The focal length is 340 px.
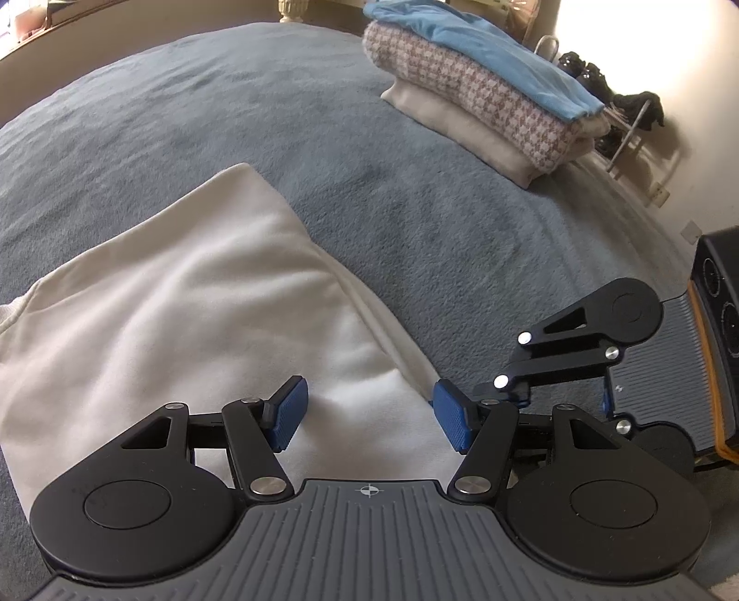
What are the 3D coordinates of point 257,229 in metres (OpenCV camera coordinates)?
(-0.068, -0.046, 0.192)

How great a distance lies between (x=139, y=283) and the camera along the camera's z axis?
0.548 feet

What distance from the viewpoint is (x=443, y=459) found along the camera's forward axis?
0.15 meters

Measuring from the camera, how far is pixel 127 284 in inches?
6.52

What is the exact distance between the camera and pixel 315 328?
178mm

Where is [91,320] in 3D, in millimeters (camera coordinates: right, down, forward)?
(-159, 7, 148)

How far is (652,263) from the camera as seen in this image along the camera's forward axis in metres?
0.33

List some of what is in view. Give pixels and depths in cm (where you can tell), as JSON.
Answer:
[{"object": "black box", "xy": [721, 287]}, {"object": "bed", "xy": [416, 222], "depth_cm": 26.7}, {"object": "white garment", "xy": [194, 296], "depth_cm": 16.3}]

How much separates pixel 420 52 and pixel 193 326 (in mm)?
357

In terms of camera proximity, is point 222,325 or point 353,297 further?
point 353,297

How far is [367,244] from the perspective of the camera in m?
0.25

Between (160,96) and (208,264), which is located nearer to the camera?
(208,264)

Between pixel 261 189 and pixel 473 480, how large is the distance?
0.20m

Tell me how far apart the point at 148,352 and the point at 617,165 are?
1538 millimetres

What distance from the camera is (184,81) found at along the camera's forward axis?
14.74 inches

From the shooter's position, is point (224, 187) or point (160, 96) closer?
point (224, 187)

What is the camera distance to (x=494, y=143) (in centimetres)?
32.8

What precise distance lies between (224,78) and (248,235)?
1.232 feet
